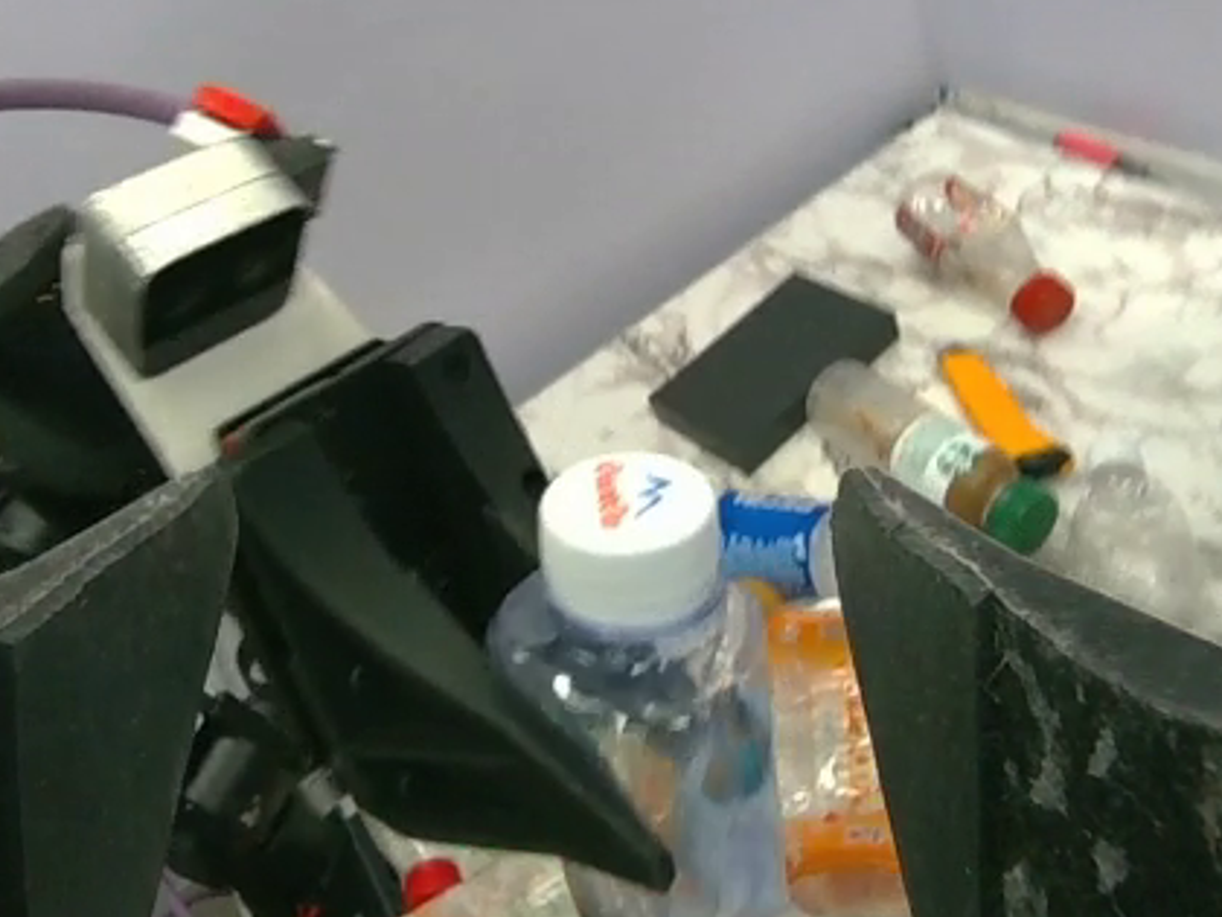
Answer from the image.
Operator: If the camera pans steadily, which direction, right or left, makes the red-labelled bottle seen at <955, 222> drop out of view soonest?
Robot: left
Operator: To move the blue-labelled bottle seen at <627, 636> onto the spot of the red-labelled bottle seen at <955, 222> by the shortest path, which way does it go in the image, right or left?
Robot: right
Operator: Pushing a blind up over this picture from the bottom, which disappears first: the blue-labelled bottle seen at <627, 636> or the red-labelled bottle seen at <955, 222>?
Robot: the blue-labelled bottle
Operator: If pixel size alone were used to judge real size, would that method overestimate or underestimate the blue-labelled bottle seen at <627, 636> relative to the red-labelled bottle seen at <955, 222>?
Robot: overestimate
